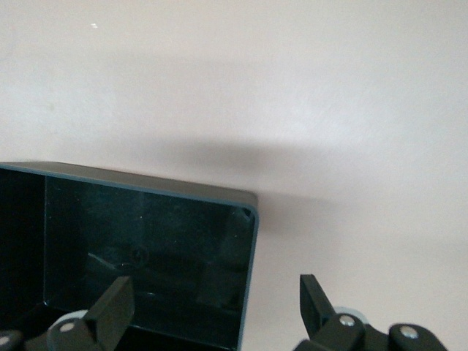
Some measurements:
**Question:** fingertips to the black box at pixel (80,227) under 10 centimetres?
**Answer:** nope

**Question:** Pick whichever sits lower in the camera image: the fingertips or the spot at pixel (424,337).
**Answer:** the spot at pixel (424,337)

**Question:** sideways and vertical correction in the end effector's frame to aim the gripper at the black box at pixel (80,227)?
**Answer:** 20.6 centimetres left, 3.9 centimetres down

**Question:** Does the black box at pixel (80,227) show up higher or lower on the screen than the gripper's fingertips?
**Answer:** higher

